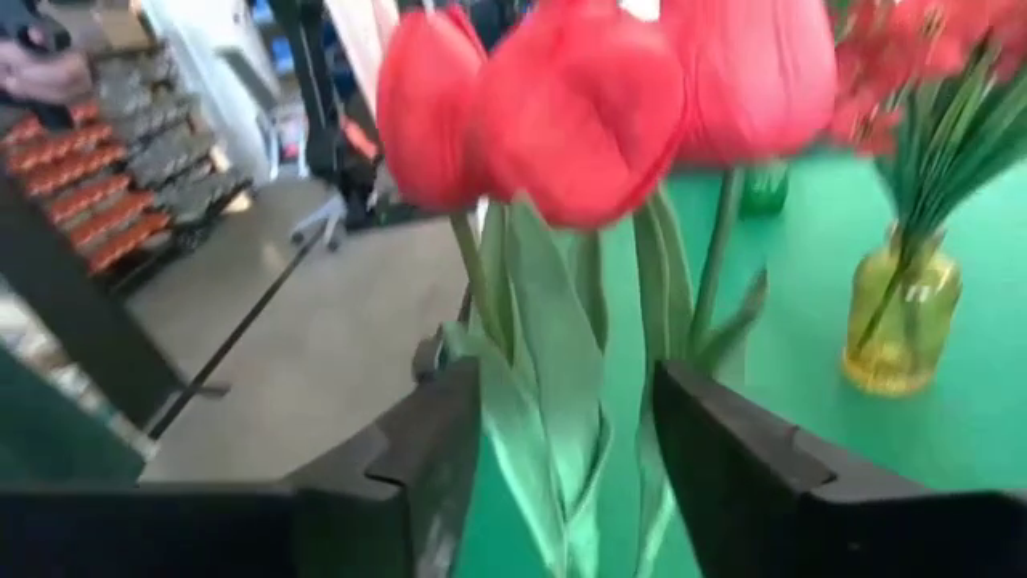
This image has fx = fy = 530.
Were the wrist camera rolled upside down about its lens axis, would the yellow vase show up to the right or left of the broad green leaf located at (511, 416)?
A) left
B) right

A)

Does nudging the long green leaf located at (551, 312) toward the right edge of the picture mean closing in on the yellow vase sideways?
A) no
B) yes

B)

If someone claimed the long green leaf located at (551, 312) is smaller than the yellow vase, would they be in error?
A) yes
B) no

B)

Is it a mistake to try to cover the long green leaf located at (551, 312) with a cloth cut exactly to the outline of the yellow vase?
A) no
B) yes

A)

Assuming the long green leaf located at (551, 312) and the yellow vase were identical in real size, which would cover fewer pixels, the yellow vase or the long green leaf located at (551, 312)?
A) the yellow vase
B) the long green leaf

A)

